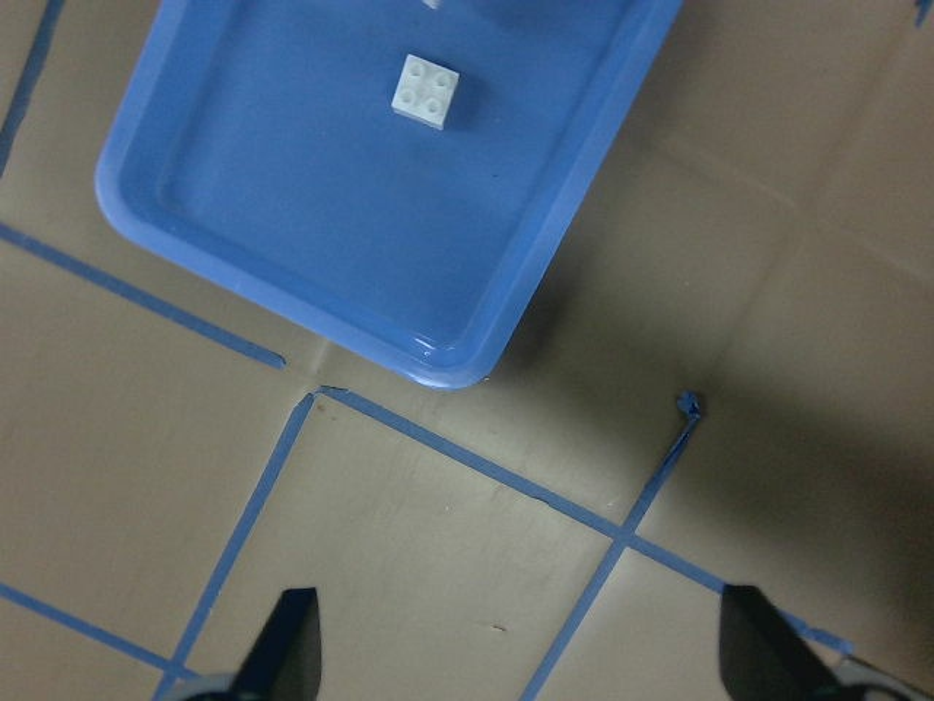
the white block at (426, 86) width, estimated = 1.3 in
